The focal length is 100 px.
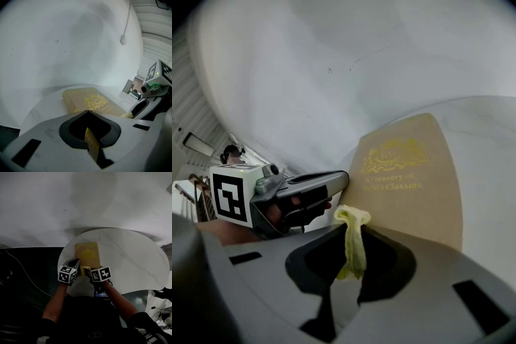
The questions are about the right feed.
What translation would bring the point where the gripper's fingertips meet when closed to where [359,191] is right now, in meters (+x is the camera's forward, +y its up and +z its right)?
(0.038, 0.025, 0.017)

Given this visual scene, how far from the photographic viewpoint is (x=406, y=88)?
0.20 meters

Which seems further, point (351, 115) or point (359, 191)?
point (351, 115)

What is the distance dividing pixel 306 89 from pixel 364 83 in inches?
9.05

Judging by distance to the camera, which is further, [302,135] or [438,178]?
[302,135]

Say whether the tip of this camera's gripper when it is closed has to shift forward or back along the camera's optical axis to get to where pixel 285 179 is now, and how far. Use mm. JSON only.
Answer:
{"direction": "forward", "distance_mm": 63}

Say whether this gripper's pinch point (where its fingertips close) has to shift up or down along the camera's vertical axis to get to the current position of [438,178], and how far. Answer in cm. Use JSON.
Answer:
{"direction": "up", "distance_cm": 4.7}

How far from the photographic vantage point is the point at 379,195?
0.12 meters

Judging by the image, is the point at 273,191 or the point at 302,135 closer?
the point at 273,191

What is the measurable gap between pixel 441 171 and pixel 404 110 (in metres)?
0.27

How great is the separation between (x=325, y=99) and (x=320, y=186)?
1.186 ft

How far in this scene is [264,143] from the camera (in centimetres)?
114.6

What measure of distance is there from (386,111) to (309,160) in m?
0.85

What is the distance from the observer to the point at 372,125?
1.185 ft

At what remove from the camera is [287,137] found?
2.451ft

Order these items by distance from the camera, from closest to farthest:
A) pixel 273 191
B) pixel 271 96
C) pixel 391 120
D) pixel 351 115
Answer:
pixel 273 191 < pixel 391 120 < pixel 351 115 < pixel 271 96

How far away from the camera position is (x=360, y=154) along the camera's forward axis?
19.1 cm

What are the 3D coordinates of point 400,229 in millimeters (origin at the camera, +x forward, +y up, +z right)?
(87, -60, 58)

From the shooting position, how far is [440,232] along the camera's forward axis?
0.06 m

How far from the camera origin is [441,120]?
0.14 metres

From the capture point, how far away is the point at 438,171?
0.08 meters

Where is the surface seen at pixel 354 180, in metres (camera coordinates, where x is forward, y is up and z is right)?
(0.164, -0.014, 0.017)

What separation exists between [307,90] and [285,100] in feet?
0.55

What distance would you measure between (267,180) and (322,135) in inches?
19.01

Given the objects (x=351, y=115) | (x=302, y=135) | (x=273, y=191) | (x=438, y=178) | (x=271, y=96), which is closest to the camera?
(x=438, y=178)

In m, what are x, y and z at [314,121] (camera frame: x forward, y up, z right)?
(0.472, 0.251, -0.149)

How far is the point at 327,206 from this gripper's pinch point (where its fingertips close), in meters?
0.09
